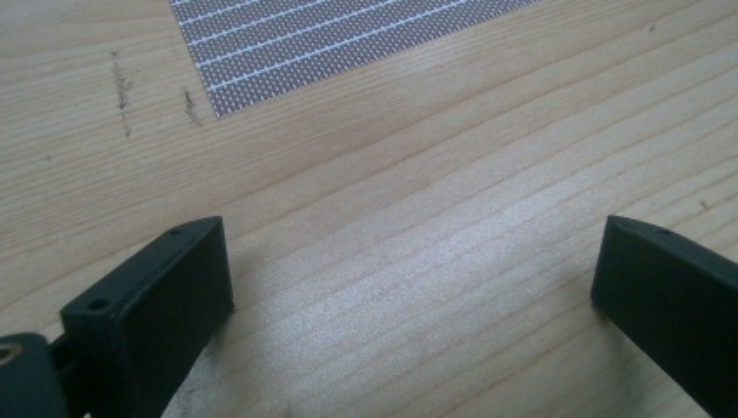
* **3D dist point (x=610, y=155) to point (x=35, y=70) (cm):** 20
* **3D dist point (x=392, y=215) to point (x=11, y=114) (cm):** 14
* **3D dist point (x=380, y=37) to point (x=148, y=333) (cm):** 12
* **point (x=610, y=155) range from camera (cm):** 12
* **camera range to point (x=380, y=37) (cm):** 14
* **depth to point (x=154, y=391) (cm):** 6
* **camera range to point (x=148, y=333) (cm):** 6
